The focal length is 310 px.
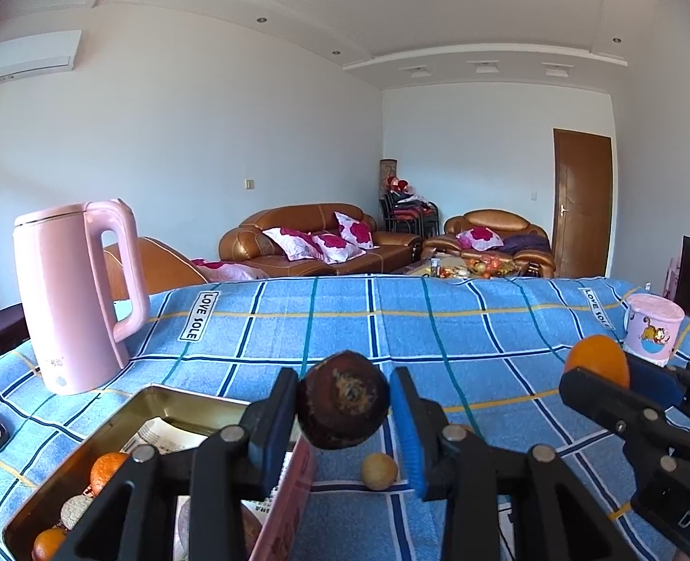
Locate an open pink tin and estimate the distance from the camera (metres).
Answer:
(283, 521), 0.115 metres

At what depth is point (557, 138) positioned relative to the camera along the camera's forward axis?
3001mm

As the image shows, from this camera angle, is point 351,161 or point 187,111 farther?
point 351,161

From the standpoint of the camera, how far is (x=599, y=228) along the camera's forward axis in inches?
116.17

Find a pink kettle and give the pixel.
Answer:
(72, 297)

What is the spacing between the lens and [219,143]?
230.0 centimetres

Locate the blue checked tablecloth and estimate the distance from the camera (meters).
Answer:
[452, 337], 0.348 meters

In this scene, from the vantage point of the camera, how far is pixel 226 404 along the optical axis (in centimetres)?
19.5

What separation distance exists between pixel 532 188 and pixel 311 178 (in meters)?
2.850

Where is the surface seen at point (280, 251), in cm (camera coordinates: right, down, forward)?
(-50.6, -23.2, 235.7)

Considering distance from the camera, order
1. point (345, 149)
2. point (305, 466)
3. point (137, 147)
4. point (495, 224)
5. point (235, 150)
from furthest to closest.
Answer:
point (345, 149), point (495, 224), point (235, 150), point (137, 147), point (305, 466)

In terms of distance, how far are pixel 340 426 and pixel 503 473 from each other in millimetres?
61

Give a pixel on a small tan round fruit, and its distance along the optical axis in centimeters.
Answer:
(379, 471), 16.6 centimeters

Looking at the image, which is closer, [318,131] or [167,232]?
[167,232]

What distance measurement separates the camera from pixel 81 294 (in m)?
0.246

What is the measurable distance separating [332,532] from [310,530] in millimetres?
13

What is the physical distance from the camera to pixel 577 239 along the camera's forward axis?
3.163m

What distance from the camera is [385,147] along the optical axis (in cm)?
439.4

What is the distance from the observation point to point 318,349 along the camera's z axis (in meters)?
0.334

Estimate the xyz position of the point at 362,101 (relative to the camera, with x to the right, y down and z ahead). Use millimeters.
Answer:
(254, -2595, 3845)

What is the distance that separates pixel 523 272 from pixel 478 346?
279.3 centimetres

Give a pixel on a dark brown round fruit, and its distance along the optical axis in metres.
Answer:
[344, 399], 0.108 metres
